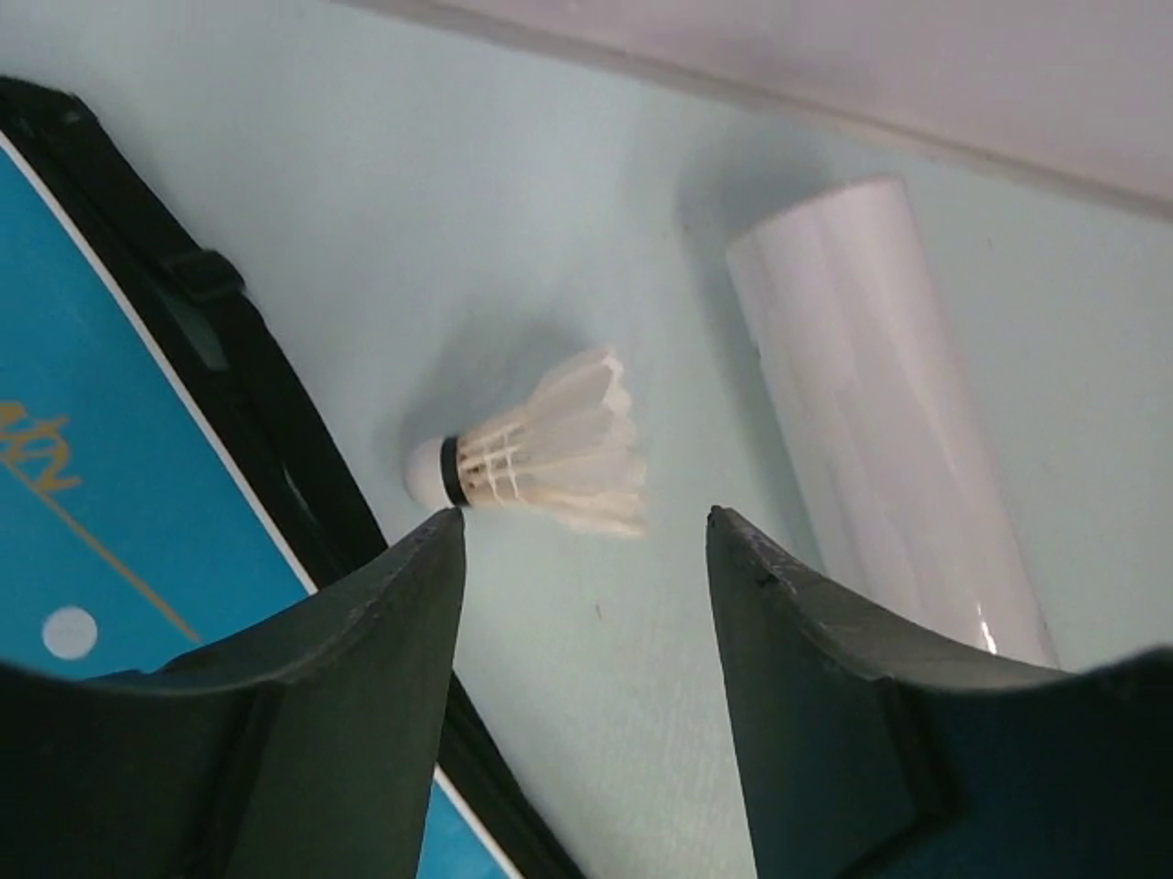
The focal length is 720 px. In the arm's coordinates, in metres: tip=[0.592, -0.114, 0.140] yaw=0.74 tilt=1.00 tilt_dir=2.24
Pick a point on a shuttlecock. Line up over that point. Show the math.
Shuttlecock: at (539, 462)
Spot straight below the gripper: (552, 528)
Error right in the picture ≈ -0.005 m
Error up in the picture ≈ 0.023 m
Picture right, in the arm's axes = (cos(yaw), sin(yaw)) = (cos(0.74), sin(0.74)) = (0.738, 0.674)
Picture up, in the arm's axes = (-sin(yaw), cos(yaw)) = (-0.674, 0.738)
Move = error right × picture right + error up × picture up = -0.005 × (0.738, 0.674) + 0.023 × (-0.674, 0.738) = (-0.019, 0.014) m
Goal = tip + move = (0.592, -0.114) + (-0.019, 0.014) = (0.573, -0.100) m
Distance to move = √((-0.019)² + 0.014²) = 0.024 m
Lined up to begin with (within 0.02 m)? 0.024 ≥ 0.02, so no
